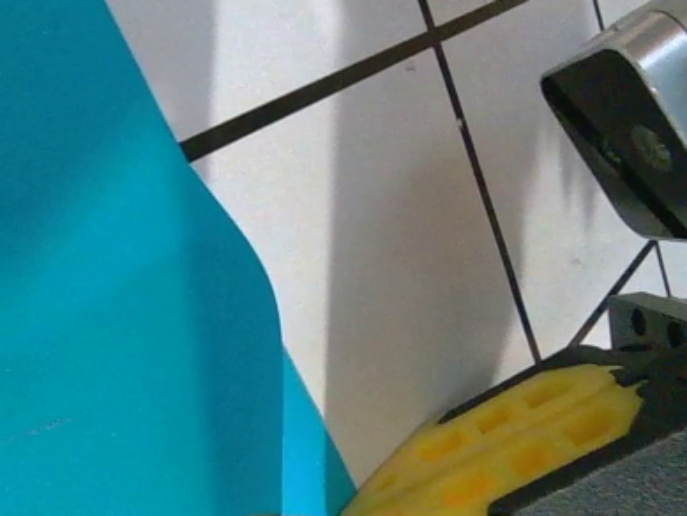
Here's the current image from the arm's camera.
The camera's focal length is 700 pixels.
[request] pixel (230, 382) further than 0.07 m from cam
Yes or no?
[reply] Yes.
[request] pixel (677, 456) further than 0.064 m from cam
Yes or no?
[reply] Yes.
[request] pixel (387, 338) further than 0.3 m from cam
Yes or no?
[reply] No.
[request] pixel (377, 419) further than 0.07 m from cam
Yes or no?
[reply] Yes.
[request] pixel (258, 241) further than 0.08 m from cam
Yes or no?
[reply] Yes.
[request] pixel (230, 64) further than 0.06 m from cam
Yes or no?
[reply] Yes.
